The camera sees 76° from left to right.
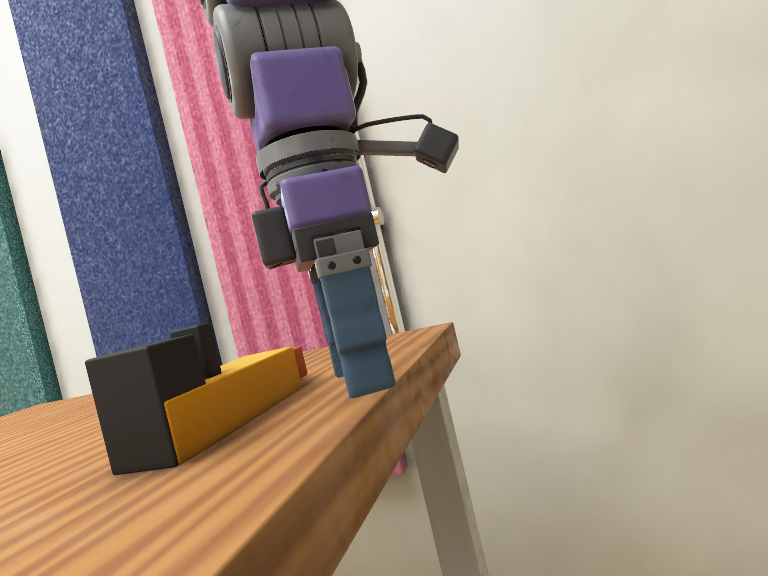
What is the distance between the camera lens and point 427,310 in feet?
3.137

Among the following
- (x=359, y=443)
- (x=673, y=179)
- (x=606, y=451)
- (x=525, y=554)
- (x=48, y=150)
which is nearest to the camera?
(x=359, y=443)

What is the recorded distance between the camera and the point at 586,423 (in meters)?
0.892

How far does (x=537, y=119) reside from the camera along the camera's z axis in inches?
34.32

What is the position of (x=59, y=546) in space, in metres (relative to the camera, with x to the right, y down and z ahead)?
(-0.143, 0.114, 0.216)

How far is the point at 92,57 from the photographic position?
1.074 metres

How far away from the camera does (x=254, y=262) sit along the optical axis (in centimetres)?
100.7

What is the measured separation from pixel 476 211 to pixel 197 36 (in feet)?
2.194

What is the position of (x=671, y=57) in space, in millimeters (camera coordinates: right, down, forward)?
(472, -379, 807)

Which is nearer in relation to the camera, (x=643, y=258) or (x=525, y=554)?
(x=643, y=258)

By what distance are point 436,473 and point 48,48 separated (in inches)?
48.29

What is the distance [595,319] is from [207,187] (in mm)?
803

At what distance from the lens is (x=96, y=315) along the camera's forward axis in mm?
1132

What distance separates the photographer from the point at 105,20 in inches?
41.61

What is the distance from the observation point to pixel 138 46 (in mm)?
1060

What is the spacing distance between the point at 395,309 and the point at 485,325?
17.3cm

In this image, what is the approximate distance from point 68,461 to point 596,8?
3.174 ft

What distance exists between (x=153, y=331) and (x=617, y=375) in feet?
3.128

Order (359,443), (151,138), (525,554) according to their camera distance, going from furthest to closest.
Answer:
(151,138) > (525,554) > (359,443)

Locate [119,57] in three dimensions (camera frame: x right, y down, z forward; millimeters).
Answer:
(-568, -495, 1055)

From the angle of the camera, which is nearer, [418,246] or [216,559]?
[216,559]

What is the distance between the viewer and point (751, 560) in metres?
0.837
